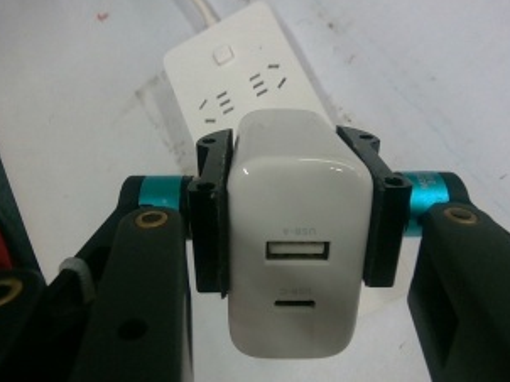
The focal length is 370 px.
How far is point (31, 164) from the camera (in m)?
0.320
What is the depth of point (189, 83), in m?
0.260
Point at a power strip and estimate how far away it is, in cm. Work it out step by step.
Location: (233, 68)
Endpoints: (186, 120), (298, 60)
Size in the image = sqrt((298 - 186)**2 + (120 - 60)**2) = 127 px
Actual size ~ 8.5 cm
Depth = focal length * actual size / size in the image = 370 * 8.5 / 127 = 24.8 cm
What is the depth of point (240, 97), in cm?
24.6
